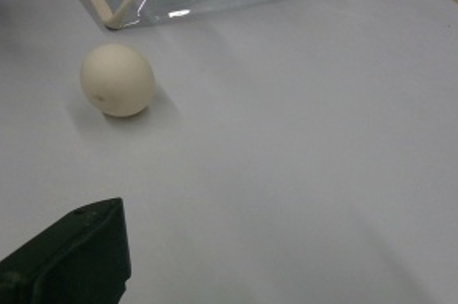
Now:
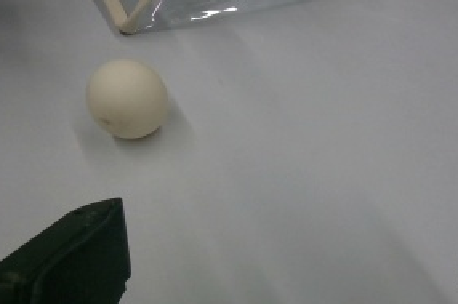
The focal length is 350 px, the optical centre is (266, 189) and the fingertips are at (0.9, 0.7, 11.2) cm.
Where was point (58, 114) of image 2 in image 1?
[52, 97]
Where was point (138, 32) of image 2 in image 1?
[124, 28]
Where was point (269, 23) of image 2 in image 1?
[245, 20]
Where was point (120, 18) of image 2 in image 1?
[106, 15]
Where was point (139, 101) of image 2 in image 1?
[129, 81]
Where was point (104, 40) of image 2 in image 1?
[92, 35]
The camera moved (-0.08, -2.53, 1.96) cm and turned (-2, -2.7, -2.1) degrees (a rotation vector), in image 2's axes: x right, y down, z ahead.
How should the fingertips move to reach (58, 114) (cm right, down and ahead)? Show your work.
In image 1: (52, 97)
Lens distortion: small
With the camera's turn undone = (52, 97) rotated by (2, 2.7, 2.1) degrees = (76, 79)
Disparity in y = 79 - 114 = -35 px
Pixels from centre = 79 - 189 = -110 px
Depth = (focal length · move down - pixels from centre · move ahead) / disparity = (350 · (-2.53) - (-110) · 1.96) / (-35) = (-885.5 - (-215.6)) / (-35) = -669.9 / (-35) = 19.1 cm
Right of the camera ≈ -11.5 cm
Down from the camera ≈ -4.2 cm
Offset = (right, down, depth) - fingertips = (-11.5, -4.2, 19.1) - (0.9, 0.7, 11.2) = (-12.4, -4.9, 7.9) cm
If I closed now, would that point be between the fingertips? no
